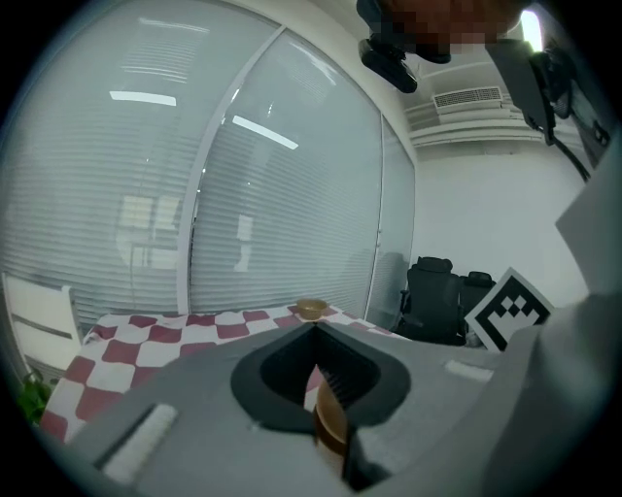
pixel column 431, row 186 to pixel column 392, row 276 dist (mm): 1444
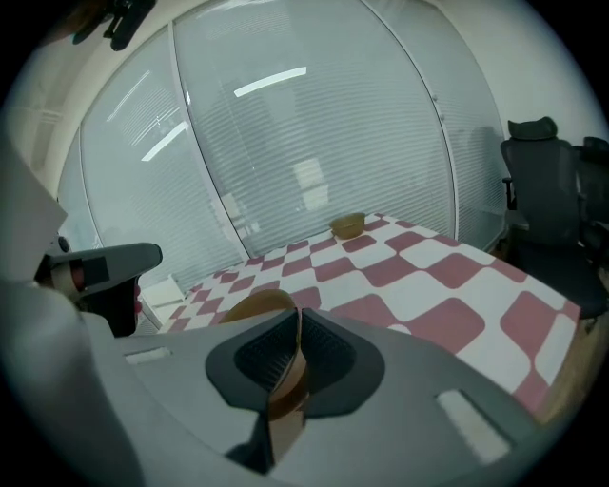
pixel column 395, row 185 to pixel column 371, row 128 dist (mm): 243
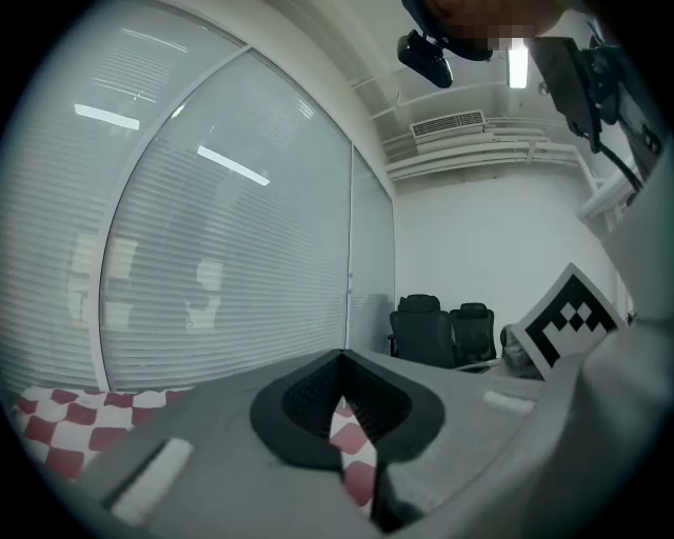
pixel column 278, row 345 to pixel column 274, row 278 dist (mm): 267
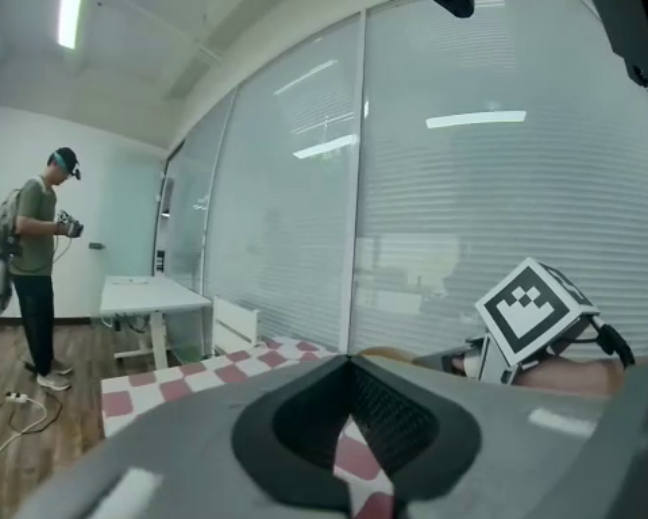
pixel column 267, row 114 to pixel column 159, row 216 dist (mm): 2342
